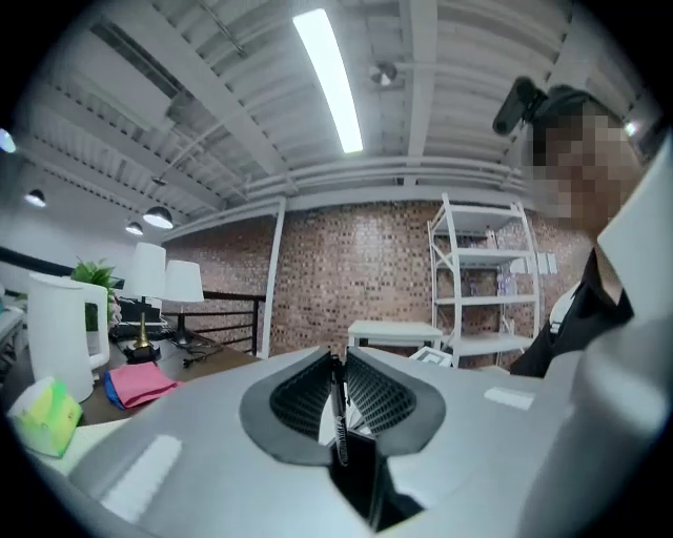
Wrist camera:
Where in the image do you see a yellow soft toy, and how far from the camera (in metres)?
I'd need a view that shows the yellow soft toy, and this one doesn't.
Distance of pixel x=365, y=162 relative to pixel x=482, y=308 in metres? Answer in a sentence.
The straight-line distance between pixel x=482, y=308 and pixel x=365, y=162 is 2.38 m.
Point to a pen, then give the depth in metres.
x=339, y=413, 0.08 m
Say whether pixel x=355, y=178 is located less than 3 m from the camera that shot this. Write 1 for yes and 0 for no.
1
